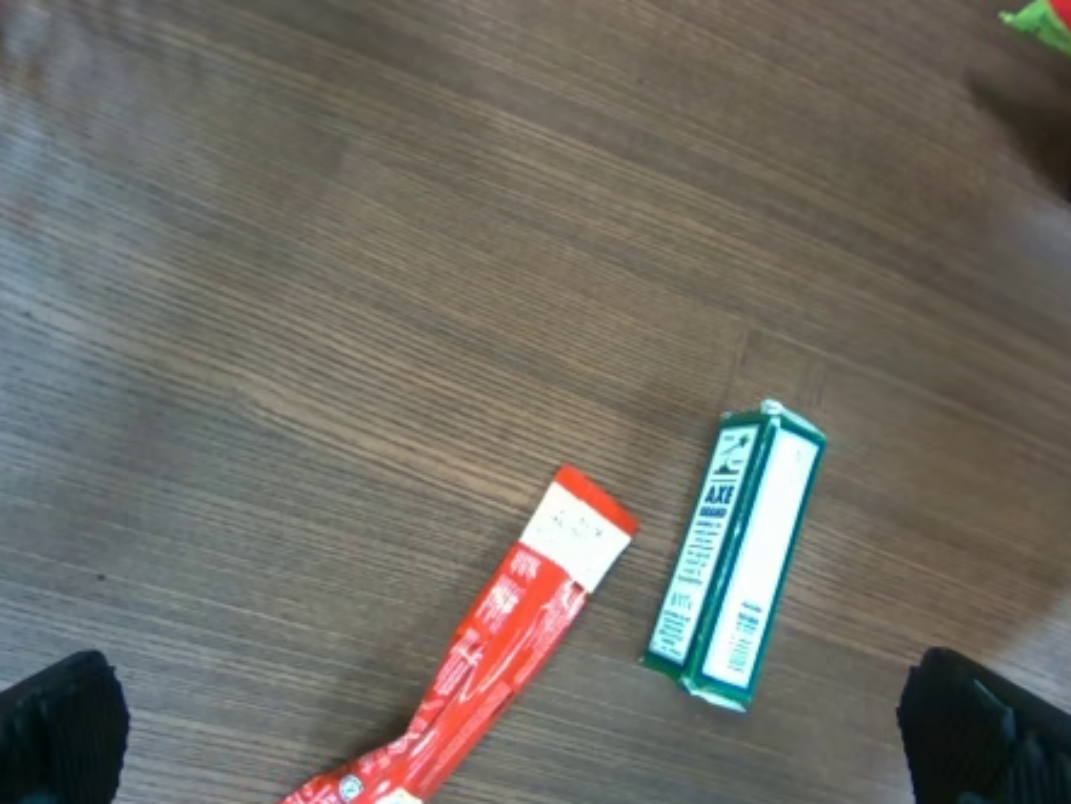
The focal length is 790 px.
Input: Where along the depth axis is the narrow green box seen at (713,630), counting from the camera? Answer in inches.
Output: Maybe 10.0 inches.
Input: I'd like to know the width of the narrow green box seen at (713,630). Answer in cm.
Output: Just about 3.5 centimetres.
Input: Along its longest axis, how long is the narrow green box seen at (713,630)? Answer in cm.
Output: Best guess, 9.9 centimetres.
